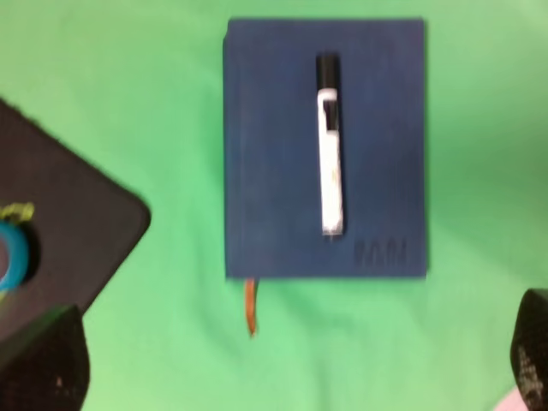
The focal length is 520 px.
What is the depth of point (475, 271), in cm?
42.4
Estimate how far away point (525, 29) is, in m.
0.433
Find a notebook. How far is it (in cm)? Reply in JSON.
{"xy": [274, 150], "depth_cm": 40.8}
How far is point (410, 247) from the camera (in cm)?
41.3
